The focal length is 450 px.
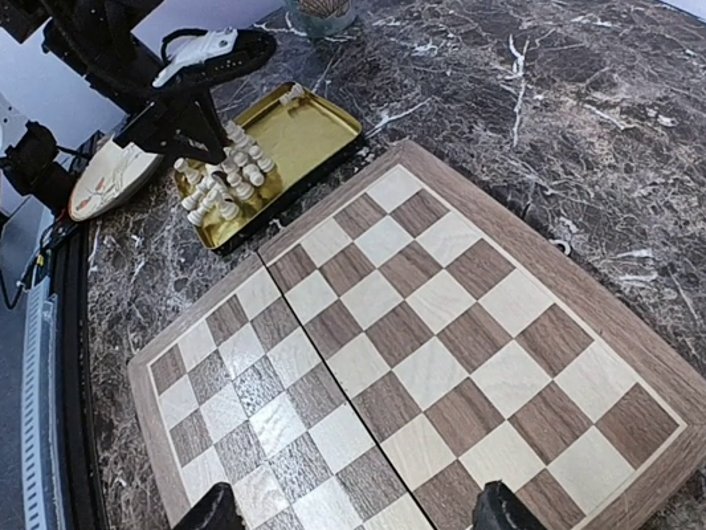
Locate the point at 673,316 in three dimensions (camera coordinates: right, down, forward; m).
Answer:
(0.181, 0.028, 0.211)

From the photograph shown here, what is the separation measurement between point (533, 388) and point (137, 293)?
36.7 centimetres

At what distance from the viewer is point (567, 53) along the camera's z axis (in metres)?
0.36

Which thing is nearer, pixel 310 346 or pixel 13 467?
pixel 310 346

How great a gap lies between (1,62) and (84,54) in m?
0.55

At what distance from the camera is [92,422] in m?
0.34

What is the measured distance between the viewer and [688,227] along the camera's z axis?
0.764ft

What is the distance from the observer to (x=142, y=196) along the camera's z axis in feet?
1.69

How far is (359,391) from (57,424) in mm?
329

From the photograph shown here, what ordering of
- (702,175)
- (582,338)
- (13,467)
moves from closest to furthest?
(582,338)
(702,175)
(13,467)

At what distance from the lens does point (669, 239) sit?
0.23m

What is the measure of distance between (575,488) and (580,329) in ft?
0.26

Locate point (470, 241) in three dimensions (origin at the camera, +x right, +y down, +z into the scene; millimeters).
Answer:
(70, -14, 264)

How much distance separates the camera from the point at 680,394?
0.17 metres

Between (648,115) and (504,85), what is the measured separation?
0.13m

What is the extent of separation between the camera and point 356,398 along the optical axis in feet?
0.78

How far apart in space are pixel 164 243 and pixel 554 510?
41.2 centimetres

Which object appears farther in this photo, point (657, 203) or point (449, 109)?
point (449, 109)

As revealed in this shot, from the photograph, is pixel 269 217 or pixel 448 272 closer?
pixel 448 272

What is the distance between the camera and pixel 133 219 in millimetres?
496

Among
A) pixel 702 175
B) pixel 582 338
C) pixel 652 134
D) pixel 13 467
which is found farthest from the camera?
pixel 13 467

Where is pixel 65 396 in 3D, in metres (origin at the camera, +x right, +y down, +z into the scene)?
(-0.287, 0.129, 0.377)

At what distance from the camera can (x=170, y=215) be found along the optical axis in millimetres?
461
